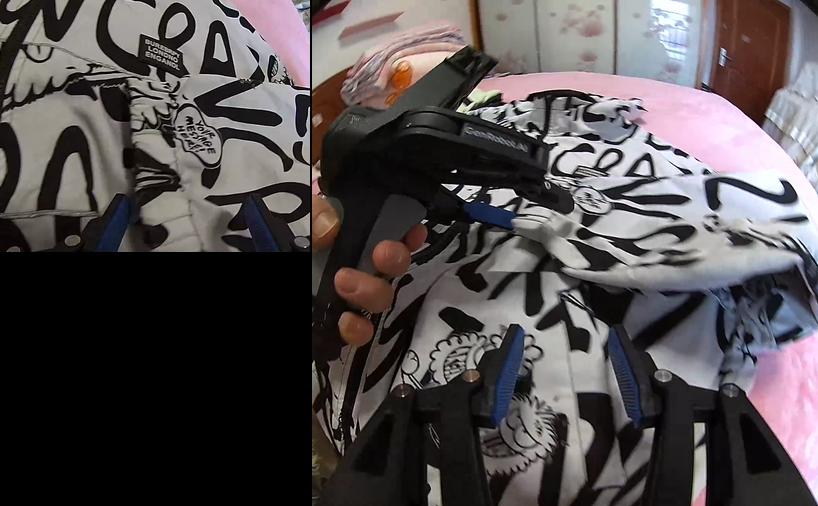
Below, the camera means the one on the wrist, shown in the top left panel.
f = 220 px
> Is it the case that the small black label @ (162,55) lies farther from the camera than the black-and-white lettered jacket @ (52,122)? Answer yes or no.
yes
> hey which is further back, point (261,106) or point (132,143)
point (261,106)
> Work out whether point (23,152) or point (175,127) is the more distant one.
point (175,127)
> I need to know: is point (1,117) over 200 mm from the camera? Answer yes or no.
no
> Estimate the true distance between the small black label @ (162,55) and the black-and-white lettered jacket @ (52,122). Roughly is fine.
109 mm
